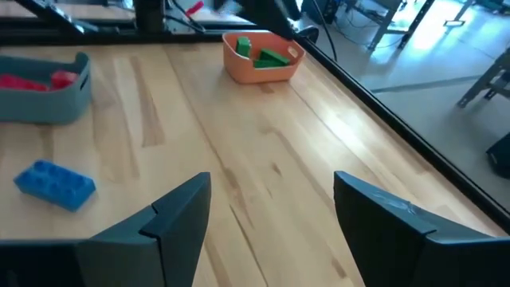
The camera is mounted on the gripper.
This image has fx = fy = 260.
Say how far the tool tip is from the teal tray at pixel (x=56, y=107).
1) 33.1 centimeters 2) 23.3 centimeters
1) 33.1 centimeters
Please estimate how far the blue block lies ahead of the gripper tips along its pointing axis.
1) 1.7 centimeters 2) 6.7 centimeters 3) 3.4 centimeters 4) 13.1 centimeters
4) 13.1 centimeters
State the lateral offset of the blue block with respect to the gripper tips.
1) left 21.6 centimeters 2) right 21.6 centimeters
1) left 21.6 centimeters
